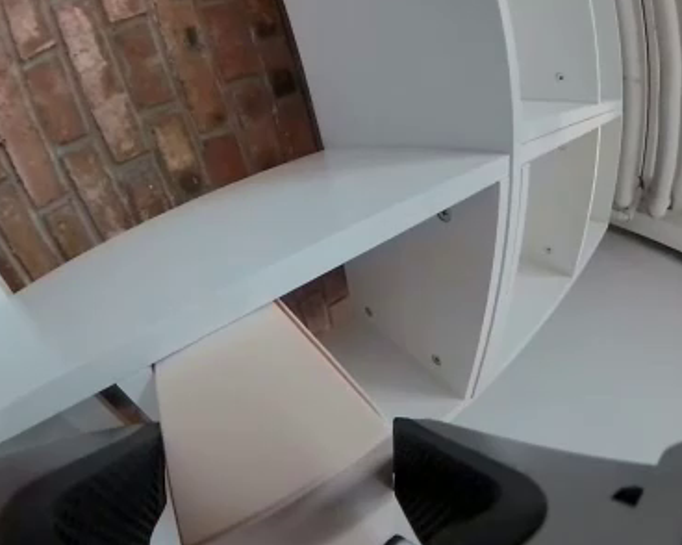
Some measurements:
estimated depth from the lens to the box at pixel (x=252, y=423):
64mm
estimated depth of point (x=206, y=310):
96mm
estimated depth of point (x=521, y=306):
399mm
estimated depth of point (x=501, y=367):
337mm
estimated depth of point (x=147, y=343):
85mm
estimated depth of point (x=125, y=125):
248mm
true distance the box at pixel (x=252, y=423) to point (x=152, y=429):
30mm
